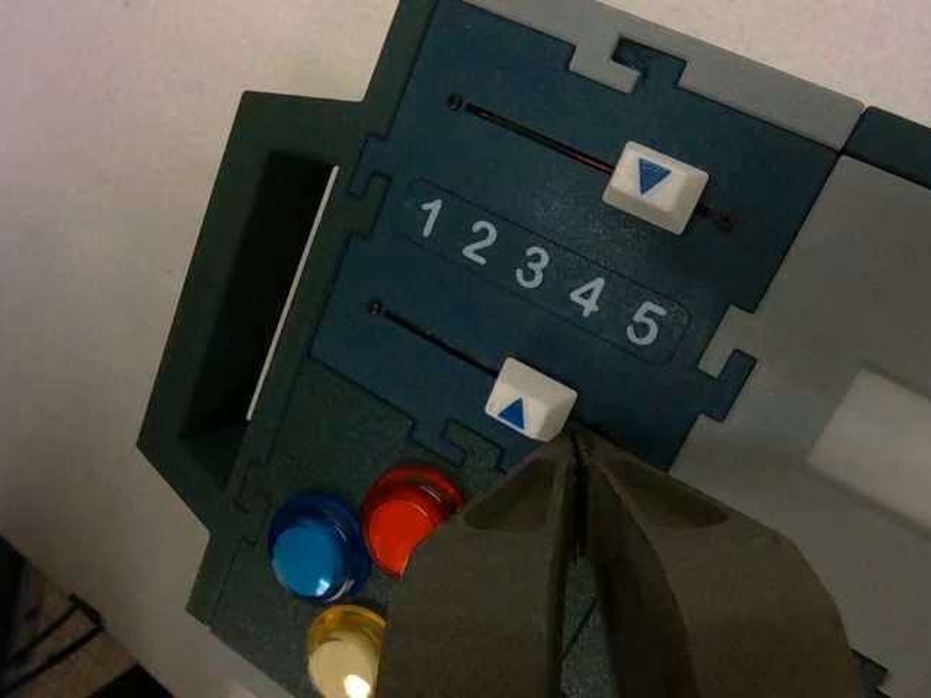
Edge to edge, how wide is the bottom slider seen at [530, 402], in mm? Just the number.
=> 18
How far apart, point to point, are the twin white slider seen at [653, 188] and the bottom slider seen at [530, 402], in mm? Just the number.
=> 54
